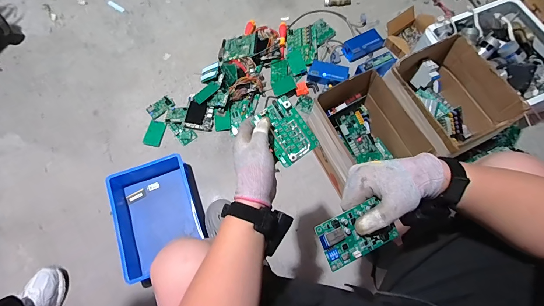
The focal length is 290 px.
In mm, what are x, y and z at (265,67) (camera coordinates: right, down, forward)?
(-29, -352, 1217)

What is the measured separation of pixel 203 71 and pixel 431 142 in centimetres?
88.4

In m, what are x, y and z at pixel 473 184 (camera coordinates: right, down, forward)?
(0.253, 0.039, 0.367)

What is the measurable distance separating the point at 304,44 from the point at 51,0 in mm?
1196

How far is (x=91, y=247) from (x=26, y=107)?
64.5cm

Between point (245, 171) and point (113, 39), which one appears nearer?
point (245, 171)

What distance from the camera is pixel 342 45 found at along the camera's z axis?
3.963 feet

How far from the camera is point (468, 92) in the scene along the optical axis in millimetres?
925

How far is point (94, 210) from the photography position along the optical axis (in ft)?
3.388

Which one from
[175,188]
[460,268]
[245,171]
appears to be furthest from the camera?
[175,188]

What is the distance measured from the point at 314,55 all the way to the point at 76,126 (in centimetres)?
97.7

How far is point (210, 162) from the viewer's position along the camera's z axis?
1094 mm

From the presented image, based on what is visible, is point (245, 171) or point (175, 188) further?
point (175, 188)

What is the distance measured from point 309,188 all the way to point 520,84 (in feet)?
2.443

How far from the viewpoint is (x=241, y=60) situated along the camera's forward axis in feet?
3.776

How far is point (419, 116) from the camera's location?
816 mm

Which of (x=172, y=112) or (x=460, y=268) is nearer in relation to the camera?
(x=460, y=268)

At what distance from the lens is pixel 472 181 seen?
36.7 cm

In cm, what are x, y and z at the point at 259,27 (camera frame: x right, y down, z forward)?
(-5.1, -52.7, 124.5)

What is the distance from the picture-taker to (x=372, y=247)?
36.0 centimetres

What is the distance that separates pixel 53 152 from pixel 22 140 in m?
0.136

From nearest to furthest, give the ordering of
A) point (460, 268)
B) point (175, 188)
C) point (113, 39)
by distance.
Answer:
point (460, 268) → point (175, 188) → point (113, 39)

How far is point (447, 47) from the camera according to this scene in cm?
89.6
